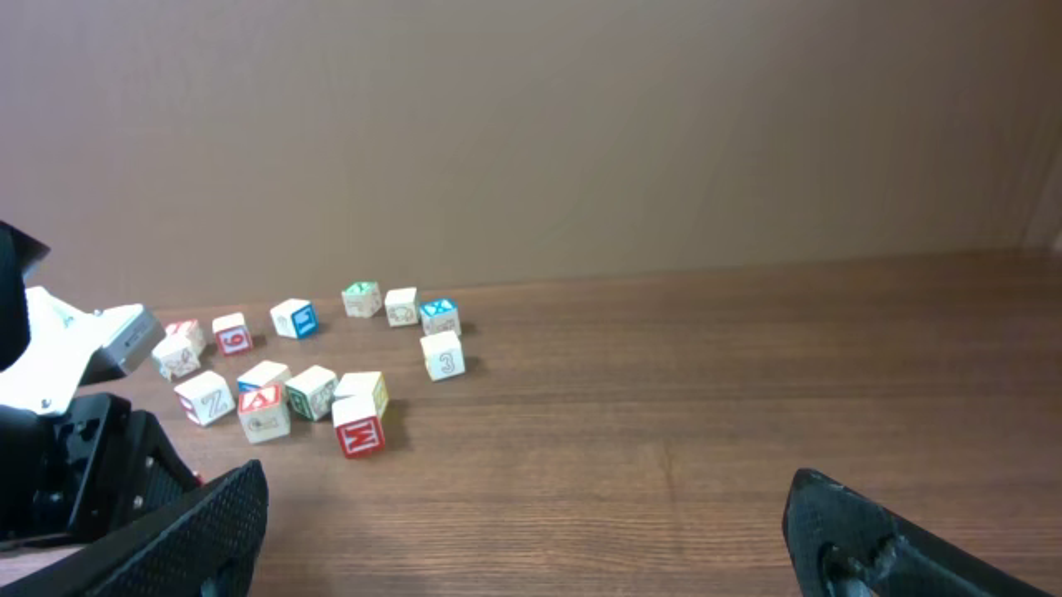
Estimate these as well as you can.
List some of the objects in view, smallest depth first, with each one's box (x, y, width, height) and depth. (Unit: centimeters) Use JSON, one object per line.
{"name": "white letter block", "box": [334, 395, 51, 64], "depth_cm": 37.8}
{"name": "white letter block", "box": [237, 385, 53, 58], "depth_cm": 40.3}
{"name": "white letter block", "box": [334, 371, 54, 47], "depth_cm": 41.5}
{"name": "white letter block", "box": [285, 365, 52, 56], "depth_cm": 42.0}
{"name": "white letter block", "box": [174, 371, 62, 55], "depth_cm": 43.4}
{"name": "white letter block", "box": [237, 360, 53, 33], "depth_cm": 44.6}
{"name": "white letter block", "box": [420, 330, 45, 51], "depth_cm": 45.8}
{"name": "white letter block", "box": [151, 335, 50, 46], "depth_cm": 50.6}
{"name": "white letter block", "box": [420, 298, 41, 39], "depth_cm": 51.7}
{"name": "white letter block", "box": [212, 312, 40, 45], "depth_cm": 54.1}
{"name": "white letter block", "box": [166, 320, 40, 35], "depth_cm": 54.5}
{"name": "white letter block", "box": [385, 287, 33, 40], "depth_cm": 55.4}
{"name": "white letter block", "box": [270, 298, 49, 42], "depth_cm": 55.7}
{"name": "white letter block", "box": [342, 282, 41, 36], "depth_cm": 58.7}

